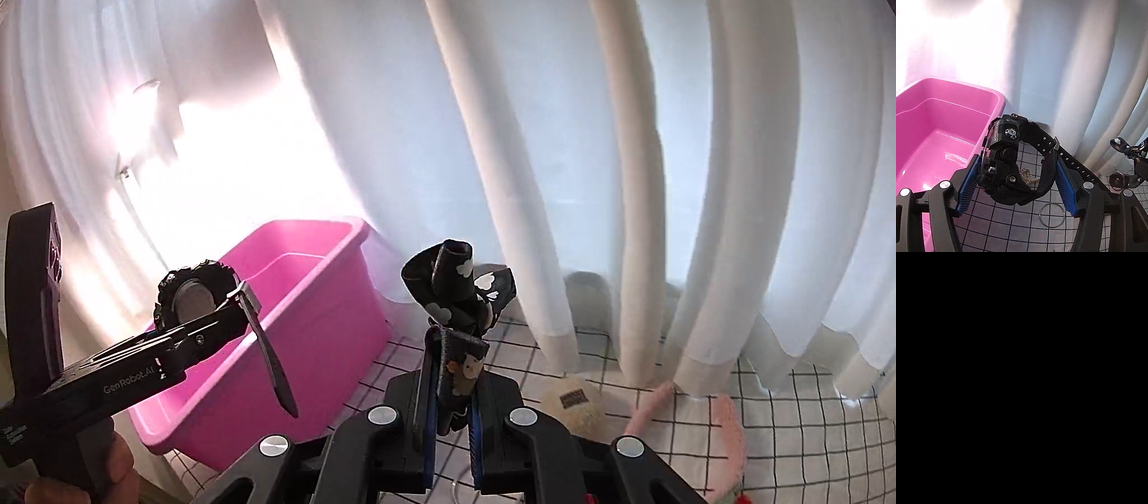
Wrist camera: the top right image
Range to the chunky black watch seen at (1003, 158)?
I'd say 85 millimeters.
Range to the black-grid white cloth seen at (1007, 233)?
I'd estimate 259 millimeters.
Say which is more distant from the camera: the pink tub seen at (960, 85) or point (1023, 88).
It's point (1023, 88).
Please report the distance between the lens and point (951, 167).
I'd say 343 millimeters.
